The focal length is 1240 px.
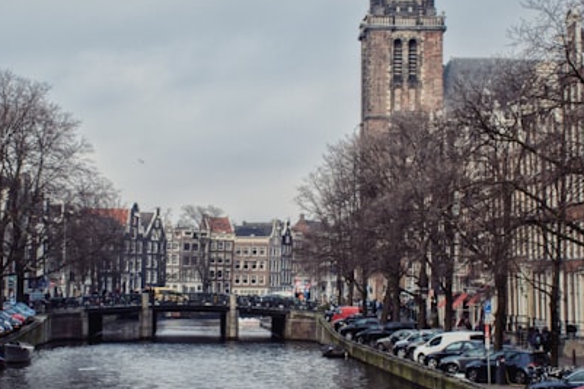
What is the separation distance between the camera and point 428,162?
233 feet

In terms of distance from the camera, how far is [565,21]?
3737 centimetres

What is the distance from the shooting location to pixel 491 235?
5237cm

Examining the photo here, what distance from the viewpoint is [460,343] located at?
63462 millimetres

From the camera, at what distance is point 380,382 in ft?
212

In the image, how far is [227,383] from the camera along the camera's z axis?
209 ft

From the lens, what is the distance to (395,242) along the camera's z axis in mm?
75252

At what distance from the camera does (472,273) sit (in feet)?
263

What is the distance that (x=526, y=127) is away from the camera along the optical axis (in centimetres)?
4375
